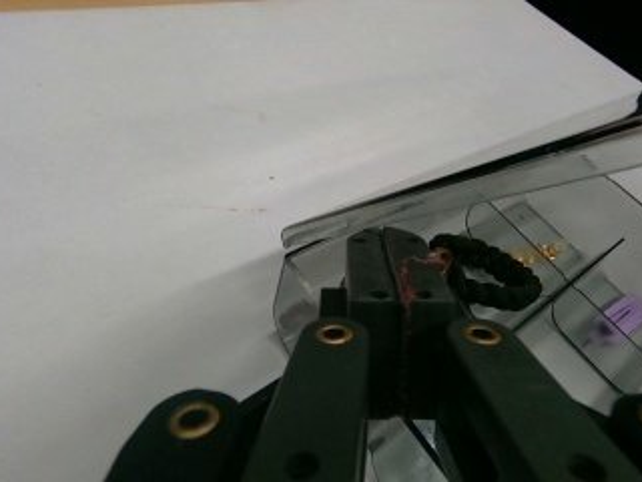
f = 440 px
[request] How far away does the spot at column 63, row 49 sit from the point where this was shot?
[reply] About 0.245 m
[request] Identify whichever of the spot at column 199, row 197 and the spot at column 257, row 344 lies farther from the camera.
[reply] The spot at column 199, row 197
[request] camera to the spot at column 185, row 324 distance pls
[reply] About 0.166 m
[request] What is the depth value of the spot at column 456, row 23?
[reply] About 0.406 m
[request] Depth to the spot at column 265, row 242, please.
[reply] About 0.198 m
[request] camera to the spot at column 49, row 266 distance pls
[reply] About 0.167 m
[request] What distance separates the spot at column 63, row 49 from the spot at column 49, row 266?
[reply] About 0.145 m
